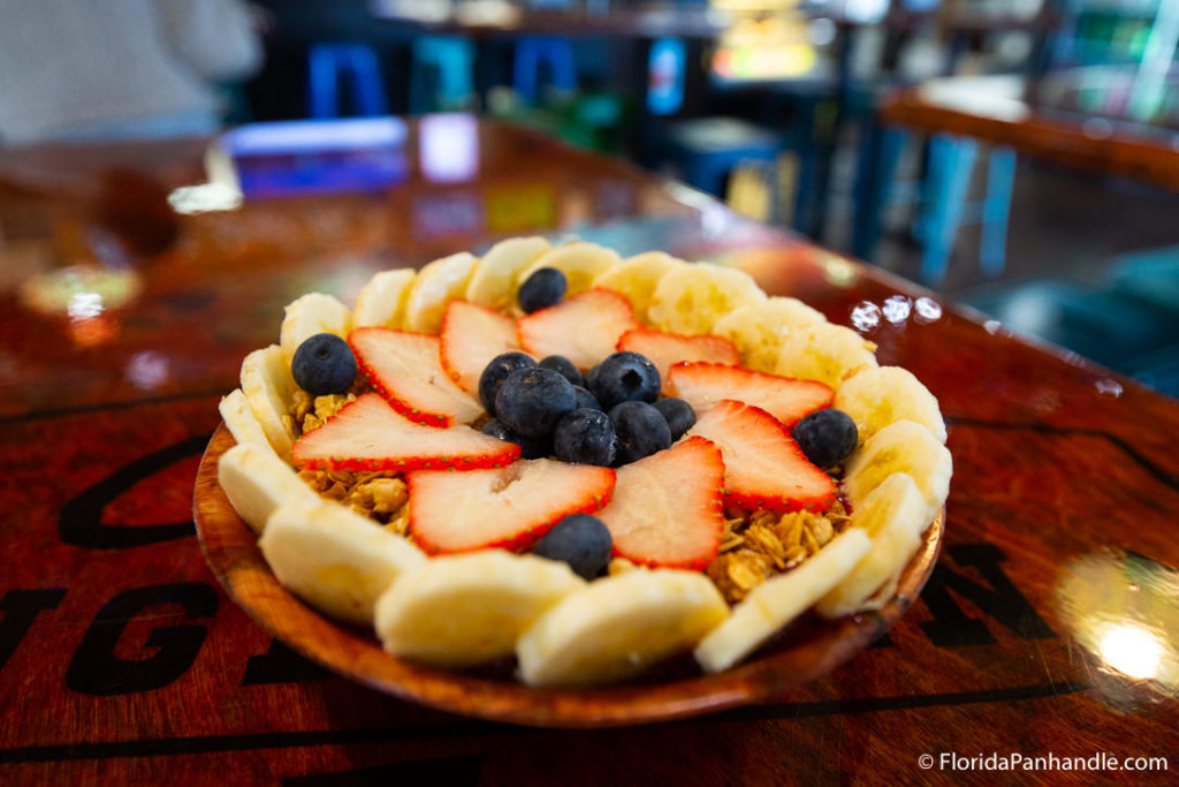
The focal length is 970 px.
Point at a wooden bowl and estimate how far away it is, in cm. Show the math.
Position in the image: (511, 696)
Edge pixels: (217, 579), (883, 632)
Size in the image = √((883 - 217)² + (632 - 579)²) = 668 px
Actual size ≈ 11.8 cm
Depth = focal length · actual size / size in the image = 970 · 11.8 / 668 = 17.1 cm
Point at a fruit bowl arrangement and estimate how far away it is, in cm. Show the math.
Position in the image: (572, 486)
Edge pixels: (200, 475), (943, 492)
Size in the image = √((943 - 200)² + (492 - 475)²) = 743 px
Actual size ≈ 16.3 cm
Depth = focal length · actual size / size in the image = 970 · 16.3 / 743 = 21.3 cm
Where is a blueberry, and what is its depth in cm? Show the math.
Position in the image: (534, 401)
Edge pixels: (495, 410), (576, 393)
Size in the image = √((576 - 495)² + (410 - 393)²) = 83 px
Actual size ≈ 1.9 cm
Depth = focal length · actual size / size in the image = 970 · 1.9 / 83 = 22.2 cm
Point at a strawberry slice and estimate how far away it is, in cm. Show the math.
Position in the image: (395, 444)
Edge pixels: (298, 439), (518, 451)
Size in the image = √((518 - 298)² + (451 - 439)²) = 220 px
Actual size ≈ 5.1 cm
Depth = focal length · actual size / size in the image = 970 · 5.1 / 220 = 22.5 cm
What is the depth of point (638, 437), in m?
0.227
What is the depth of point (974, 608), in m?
0.238
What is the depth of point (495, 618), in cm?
17.2
